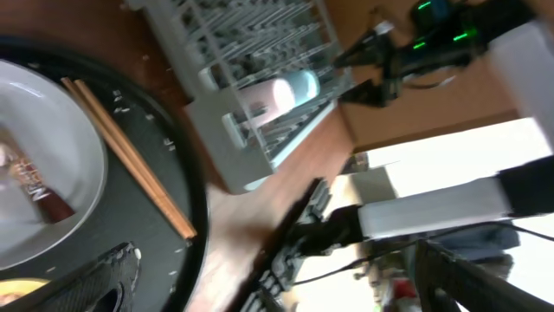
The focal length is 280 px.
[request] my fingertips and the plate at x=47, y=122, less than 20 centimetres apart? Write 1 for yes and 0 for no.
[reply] 0
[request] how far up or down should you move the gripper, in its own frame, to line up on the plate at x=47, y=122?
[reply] down by 2.3 centimetres
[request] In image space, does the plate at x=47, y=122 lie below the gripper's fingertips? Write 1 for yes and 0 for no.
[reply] 0
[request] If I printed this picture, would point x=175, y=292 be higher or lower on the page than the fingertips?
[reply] lower
